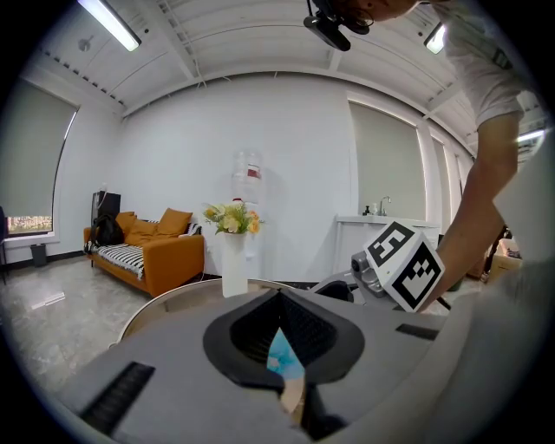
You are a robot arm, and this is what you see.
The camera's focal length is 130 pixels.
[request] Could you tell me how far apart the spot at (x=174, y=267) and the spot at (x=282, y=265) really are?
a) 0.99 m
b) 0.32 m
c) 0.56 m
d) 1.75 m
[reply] a
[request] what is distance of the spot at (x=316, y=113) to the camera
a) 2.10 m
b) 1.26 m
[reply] b
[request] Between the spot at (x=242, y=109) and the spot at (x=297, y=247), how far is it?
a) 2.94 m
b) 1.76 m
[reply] b
